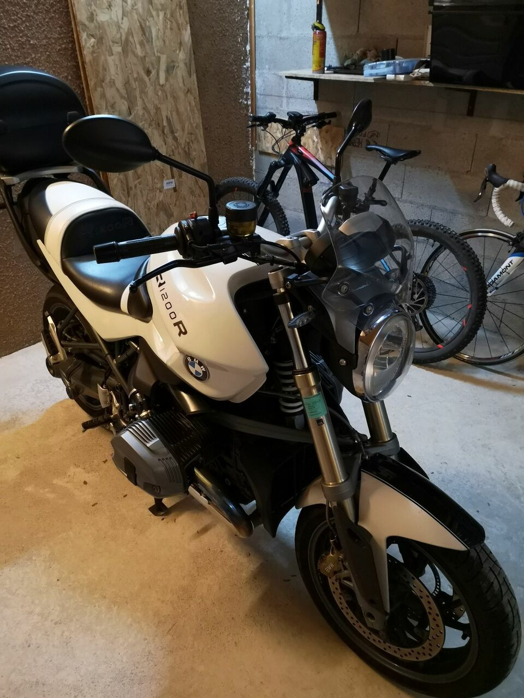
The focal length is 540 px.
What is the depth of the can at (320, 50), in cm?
280.9
